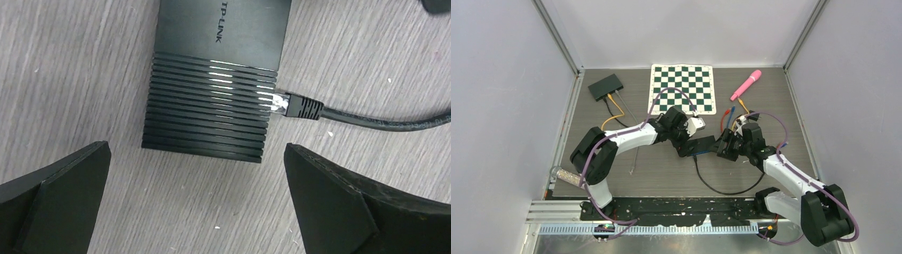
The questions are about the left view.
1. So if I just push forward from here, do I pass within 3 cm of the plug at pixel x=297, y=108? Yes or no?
No.
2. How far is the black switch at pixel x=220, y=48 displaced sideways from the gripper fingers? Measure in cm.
Just about 1.3 cm to the right.
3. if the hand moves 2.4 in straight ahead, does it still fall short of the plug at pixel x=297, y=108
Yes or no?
No.
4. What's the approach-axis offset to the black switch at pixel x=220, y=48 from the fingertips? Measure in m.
About 0.040 m.
